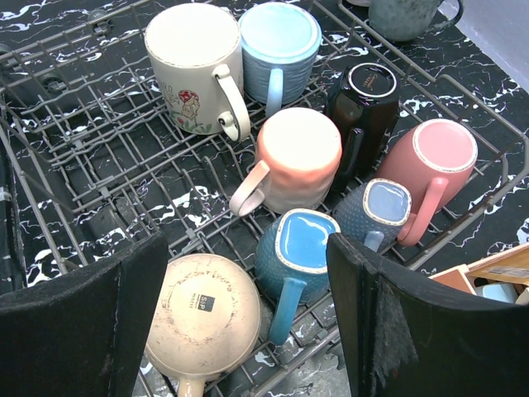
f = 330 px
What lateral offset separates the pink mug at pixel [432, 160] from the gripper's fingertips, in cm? right: 15.9
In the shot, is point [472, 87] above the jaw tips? yes
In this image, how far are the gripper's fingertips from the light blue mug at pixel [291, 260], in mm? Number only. 104
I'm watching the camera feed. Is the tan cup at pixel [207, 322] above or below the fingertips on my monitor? below
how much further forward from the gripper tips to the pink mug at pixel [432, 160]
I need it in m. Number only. 0.125
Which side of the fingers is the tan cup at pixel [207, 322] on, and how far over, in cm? left: 3.3
